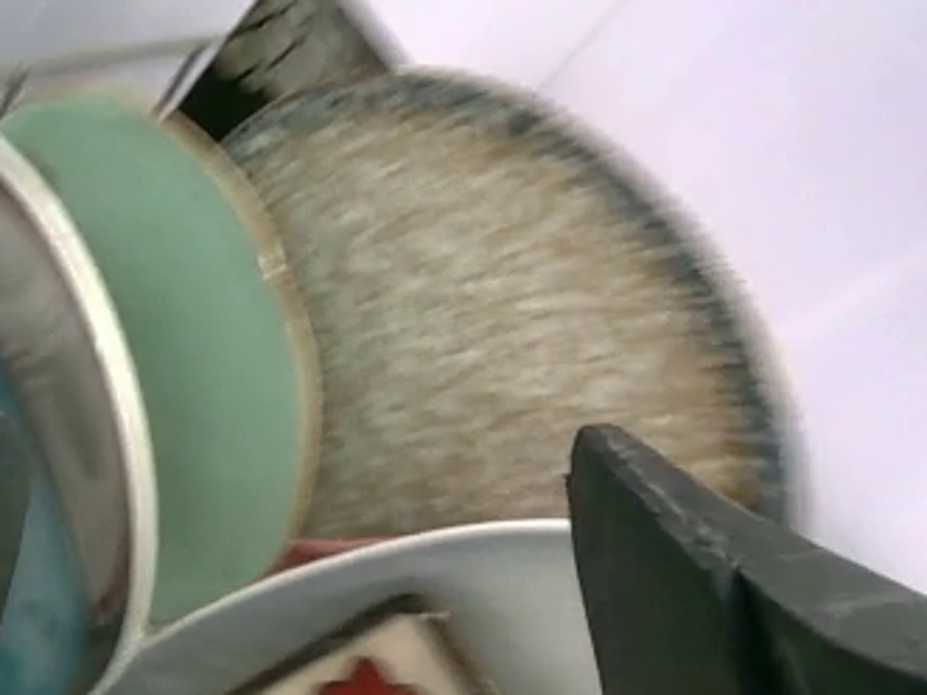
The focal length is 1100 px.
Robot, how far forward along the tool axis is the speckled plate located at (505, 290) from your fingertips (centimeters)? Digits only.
15.6
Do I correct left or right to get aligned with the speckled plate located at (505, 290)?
right
